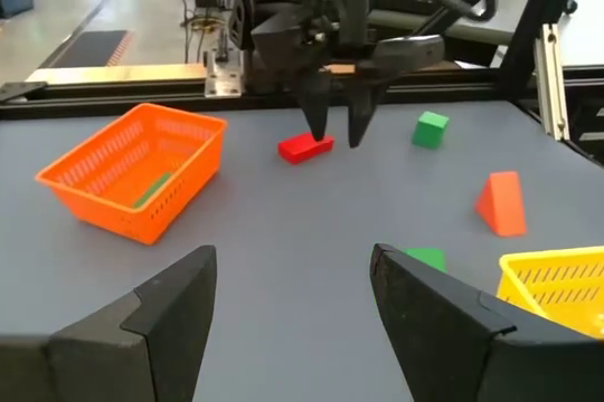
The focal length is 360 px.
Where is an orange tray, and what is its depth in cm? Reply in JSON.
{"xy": [135, 168], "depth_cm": 40.6}
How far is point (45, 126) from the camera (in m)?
0.477
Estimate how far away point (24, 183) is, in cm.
39.2
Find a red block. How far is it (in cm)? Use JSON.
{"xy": [302, 147], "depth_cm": 41.4}
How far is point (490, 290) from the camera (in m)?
0.289
